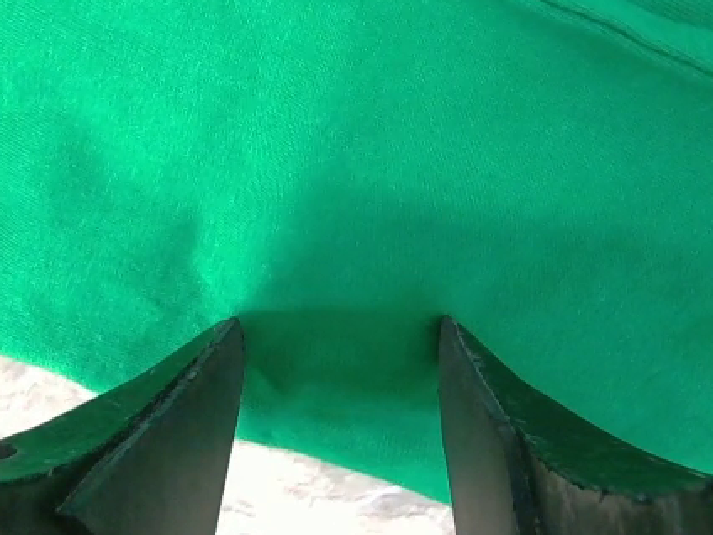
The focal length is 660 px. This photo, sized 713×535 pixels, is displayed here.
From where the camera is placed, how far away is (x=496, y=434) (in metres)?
0.084

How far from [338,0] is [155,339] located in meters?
0.087

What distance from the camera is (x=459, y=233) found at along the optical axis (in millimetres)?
137

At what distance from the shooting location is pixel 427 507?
17.4 centimetres

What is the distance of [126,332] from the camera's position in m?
0.155

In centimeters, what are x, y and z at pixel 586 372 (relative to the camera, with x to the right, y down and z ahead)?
(5.1, 2.3, 14.7)

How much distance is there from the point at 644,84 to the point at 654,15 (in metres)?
0.012

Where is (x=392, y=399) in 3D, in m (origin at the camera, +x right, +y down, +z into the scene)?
(0.009, 0.031, 0.156)

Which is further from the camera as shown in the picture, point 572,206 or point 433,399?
point 433,399

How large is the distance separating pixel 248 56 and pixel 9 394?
0.379 feet

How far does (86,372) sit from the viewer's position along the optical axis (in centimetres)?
16.2

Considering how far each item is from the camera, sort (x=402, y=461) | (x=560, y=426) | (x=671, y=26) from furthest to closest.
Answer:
(x=402, y=461)
(x=671, y=26)
(x=560, y=426)

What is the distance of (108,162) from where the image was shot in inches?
5.50

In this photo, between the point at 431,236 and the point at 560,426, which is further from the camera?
the point at 431,236

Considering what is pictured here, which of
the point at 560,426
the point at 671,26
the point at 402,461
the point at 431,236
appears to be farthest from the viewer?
the point at 402,461

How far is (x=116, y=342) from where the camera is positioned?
0.514 ft

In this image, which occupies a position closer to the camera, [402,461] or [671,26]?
[671,26]

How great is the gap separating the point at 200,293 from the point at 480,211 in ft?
0.213

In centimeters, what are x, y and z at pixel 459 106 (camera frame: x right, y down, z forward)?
(2.0, -3.1, 12.6)

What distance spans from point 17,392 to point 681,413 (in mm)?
167

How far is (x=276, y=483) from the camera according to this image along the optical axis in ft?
0.583

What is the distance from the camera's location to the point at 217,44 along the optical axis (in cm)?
12.7
